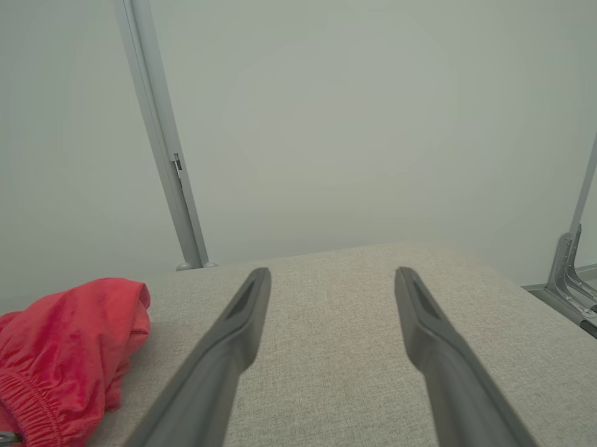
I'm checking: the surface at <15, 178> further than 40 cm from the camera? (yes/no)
Yes

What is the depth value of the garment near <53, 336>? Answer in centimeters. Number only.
21.7

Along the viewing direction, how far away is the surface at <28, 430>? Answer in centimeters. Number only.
17.4

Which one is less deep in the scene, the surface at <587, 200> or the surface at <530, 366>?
surface at <530, 366>

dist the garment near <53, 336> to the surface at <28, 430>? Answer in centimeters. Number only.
6.2

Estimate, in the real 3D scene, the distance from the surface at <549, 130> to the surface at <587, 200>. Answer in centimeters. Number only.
21.9

